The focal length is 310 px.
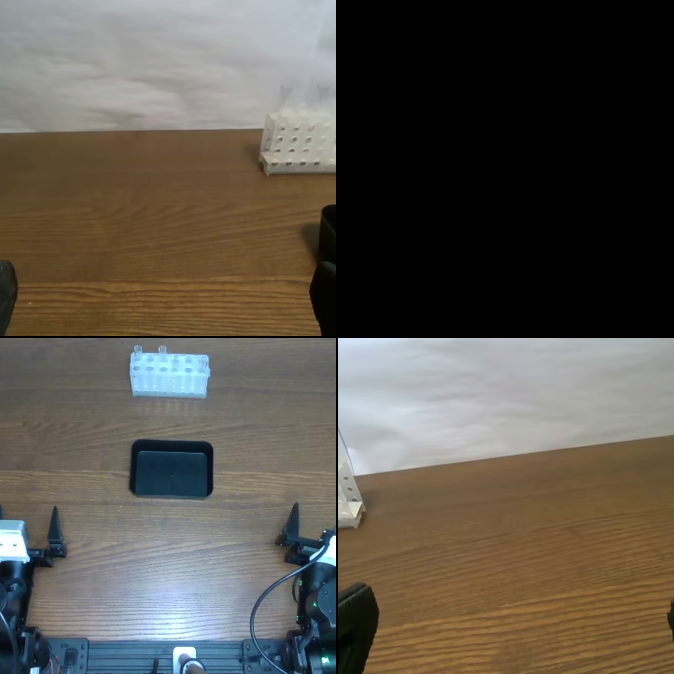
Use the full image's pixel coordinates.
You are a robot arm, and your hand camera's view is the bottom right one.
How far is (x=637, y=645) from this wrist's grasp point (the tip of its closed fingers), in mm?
211

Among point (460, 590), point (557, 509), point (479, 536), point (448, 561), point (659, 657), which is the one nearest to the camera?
point (659, 657)

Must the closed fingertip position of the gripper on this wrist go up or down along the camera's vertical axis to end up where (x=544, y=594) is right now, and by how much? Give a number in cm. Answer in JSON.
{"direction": "down", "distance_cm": 6.1}

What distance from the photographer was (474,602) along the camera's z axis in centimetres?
31.2

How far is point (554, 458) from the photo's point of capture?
23.68 inches

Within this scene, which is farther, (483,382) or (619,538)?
(483,382)

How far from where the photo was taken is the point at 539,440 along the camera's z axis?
0.629 metres

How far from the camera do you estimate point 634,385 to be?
1.937 ft

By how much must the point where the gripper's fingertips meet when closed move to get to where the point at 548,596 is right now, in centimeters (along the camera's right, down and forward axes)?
(3.8, 6.2, 21.2)

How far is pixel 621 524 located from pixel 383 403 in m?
0.451

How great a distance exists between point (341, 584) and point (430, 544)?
0.107m

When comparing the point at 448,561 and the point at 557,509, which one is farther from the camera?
the point at 557,509

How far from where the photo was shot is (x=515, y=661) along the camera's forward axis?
0.832 feet

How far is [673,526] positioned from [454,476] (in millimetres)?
375

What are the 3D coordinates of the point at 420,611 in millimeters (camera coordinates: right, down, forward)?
(-85, 105, 309)

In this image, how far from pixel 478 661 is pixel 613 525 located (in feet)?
0.805

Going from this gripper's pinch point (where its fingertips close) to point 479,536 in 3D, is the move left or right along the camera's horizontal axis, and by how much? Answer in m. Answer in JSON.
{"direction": "left", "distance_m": 0.041}

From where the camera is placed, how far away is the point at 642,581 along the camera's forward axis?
31.3cm

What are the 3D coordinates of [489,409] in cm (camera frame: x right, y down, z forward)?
(-3.0, -18.3, 58.3)

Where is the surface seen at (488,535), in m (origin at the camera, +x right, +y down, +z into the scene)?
(-0.022, 0.039, 0.408)

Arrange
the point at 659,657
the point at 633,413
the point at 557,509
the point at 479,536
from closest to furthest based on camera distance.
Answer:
1. the point at 659,657
2. the point at 479,536
3. the point at 557,509
4. the point at 633,413

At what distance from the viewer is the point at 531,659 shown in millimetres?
254

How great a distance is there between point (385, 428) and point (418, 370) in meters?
0.123

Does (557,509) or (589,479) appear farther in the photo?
(589,479)

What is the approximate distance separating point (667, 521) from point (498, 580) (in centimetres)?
24.4

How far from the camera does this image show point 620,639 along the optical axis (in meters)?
0.261

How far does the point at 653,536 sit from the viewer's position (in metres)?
0.375
